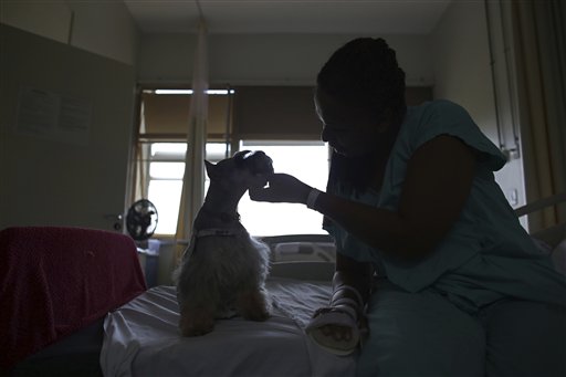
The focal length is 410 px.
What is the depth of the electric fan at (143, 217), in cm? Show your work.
Opposite edges: (141, 199), (141, 241)
True size ≈ 34.0 cm
Size in the image = 241 − 199 = 42 px
Distance from the camera = focal length × true size / size in the image = 410 × 34.0 / 42 = 331.9 cm
